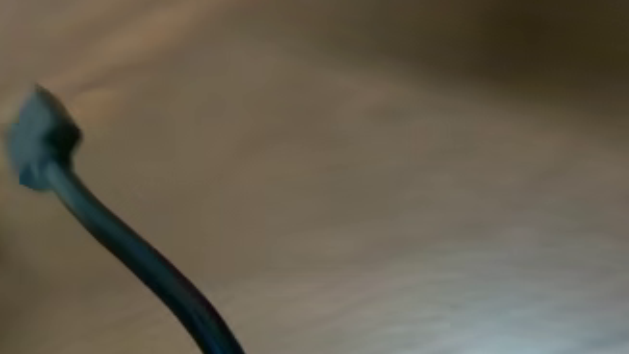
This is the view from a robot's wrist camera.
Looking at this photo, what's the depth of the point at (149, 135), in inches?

Roughly 10 in.

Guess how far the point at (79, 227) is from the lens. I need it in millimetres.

Roughly 269 mm.

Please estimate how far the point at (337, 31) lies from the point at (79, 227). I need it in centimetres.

Roughly 14 cm.

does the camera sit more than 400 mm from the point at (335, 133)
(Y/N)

N.

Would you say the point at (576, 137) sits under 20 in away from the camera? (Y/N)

Y.

